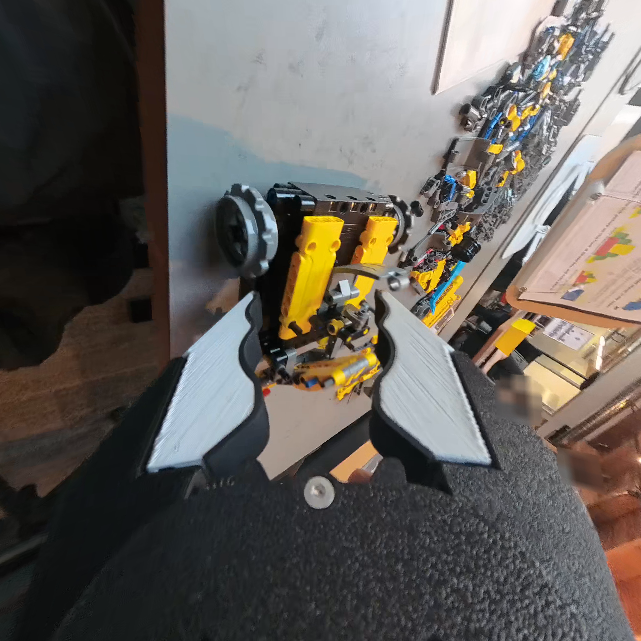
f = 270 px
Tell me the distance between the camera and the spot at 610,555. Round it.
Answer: About 352 cm from the camera.
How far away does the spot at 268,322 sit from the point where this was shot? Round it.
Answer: About 16 cm.
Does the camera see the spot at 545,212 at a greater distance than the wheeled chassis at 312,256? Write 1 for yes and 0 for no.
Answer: 1
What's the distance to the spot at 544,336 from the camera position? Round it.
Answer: Roughly 420 cm from the viewpoint.
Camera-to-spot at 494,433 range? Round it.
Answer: Close to 7 cm.
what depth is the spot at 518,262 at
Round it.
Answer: About 194 cm from the camera.
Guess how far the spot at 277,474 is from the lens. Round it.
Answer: The spot at 277,474 sits about 47 cm away.
